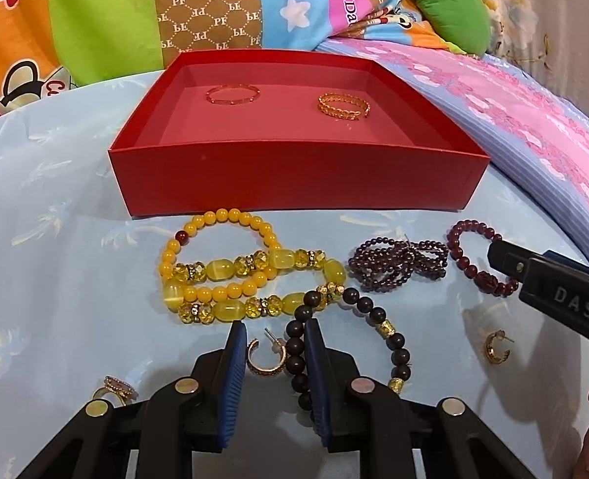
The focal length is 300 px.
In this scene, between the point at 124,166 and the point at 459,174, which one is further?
the point at 459,174

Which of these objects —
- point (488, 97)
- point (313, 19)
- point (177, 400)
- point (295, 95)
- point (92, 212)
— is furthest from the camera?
point (313, 19)

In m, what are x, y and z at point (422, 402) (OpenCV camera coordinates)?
(0.059, 0.072, 0.113)

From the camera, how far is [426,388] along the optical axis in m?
0.118

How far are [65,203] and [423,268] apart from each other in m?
0.245

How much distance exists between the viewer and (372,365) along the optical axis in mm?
125

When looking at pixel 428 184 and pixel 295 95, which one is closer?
pixel 428 184

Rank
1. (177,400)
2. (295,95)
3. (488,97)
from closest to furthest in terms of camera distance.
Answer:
(177,400), (295,95), (488,97)

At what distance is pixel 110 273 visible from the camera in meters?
0.142

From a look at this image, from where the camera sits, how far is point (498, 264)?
0.148 metres

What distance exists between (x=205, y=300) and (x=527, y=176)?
1.018 feet

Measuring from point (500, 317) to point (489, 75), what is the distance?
62.3 cm

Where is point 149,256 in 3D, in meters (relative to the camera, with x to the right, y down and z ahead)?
(-0.080, 0.009, 0.152)

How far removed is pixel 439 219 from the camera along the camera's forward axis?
19.9 centimetres

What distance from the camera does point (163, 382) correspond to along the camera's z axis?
0.358 ft

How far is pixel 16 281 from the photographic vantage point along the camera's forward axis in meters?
0.127

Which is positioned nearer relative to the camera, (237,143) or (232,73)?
(237,143)

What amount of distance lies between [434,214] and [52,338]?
9.84 inches

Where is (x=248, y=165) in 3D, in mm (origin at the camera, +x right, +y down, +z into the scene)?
(-24, -39, 155)

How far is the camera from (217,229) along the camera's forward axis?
0.557ft

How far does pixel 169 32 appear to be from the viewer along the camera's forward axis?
299 millimetres

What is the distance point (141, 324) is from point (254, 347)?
5.5 cm

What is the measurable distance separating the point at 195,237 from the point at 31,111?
32.4 centimetres
